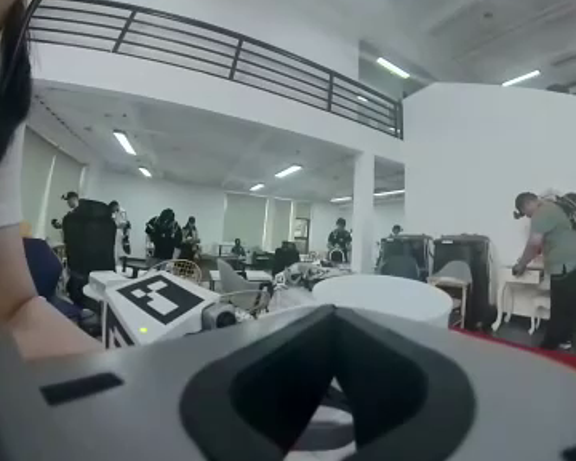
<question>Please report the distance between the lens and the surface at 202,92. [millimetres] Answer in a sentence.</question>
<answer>The surface at 202,92 is at a depth of 2570 mm.</answer>
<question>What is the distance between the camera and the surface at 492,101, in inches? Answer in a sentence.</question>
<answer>The estimated depth of the surface at 492,101 from the camera is 82 in.</answer>
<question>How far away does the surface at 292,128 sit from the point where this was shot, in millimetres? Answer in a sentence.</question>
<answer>The z-distance from the camera to the surface at 292,128 is 2946 mm.</answer>
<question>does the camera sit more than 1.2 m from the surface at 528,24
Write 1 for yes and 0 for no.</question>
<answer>1</answer>
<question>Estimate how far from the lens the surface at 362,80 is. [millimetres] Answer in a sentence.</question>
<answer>From where the picture was taken, the surface at 362,80 is about 3540 mm away.</answer>
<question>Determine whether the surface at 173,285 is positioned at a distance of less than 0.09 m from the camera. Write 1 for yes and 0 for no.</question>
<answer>0</answer>
